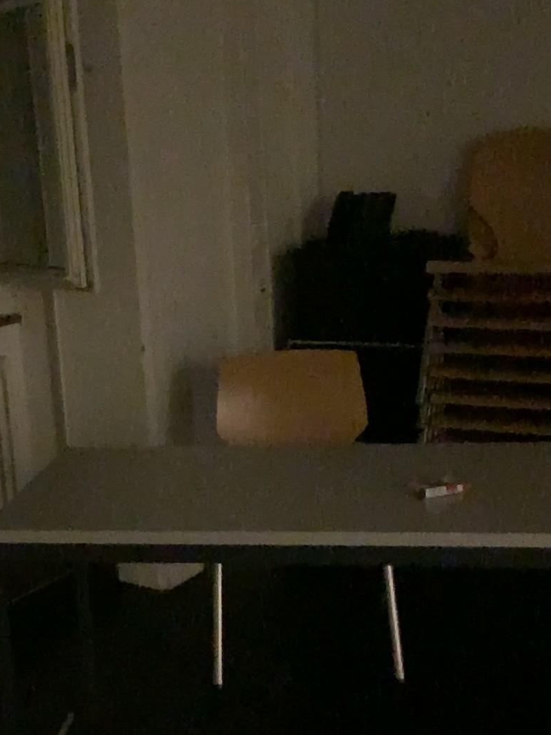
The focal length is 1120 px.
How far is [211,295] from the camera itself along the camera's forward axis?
381 cm

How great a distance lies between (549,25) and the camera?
3.74m

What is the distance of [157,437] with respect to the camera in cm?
369

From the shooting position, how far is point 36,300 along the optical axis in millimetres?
3629

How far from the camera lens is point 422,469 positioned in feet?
7.70

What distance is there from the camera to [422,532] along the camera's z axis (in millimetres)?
2003

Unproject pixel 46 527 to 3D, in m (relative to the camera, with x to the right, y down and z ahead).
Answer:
(-0.43, 0.30, 2.08)

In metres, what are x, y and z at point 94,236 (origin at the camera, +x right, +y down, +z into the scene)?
(-0.54, -0.39, 3.33)

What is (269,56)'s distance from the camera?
405cm

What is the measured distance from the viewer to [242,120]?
3969 mm

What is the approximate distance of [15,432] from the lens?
3624 millimetres
